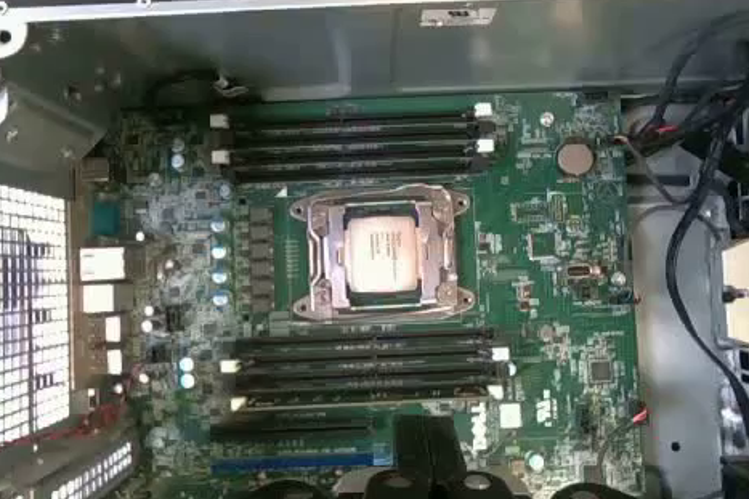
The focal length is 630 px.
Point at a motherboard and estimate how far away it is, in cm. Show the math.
Pixel: (356, 265)
Endpoints: (127, 316), (634, 296)
Size in the image = √((634 - 127)² + (316 - 296)²) = 507 px
Actual size ≈ 28.8 cm
Distance from the camera = focal length · actual size / size in the image = 630 · 28.8 / 507 = 35.8 cm
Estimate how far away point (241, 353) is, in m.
0.35
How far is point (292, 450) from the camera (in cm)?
35.5
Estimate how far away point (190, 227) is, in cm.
36.3
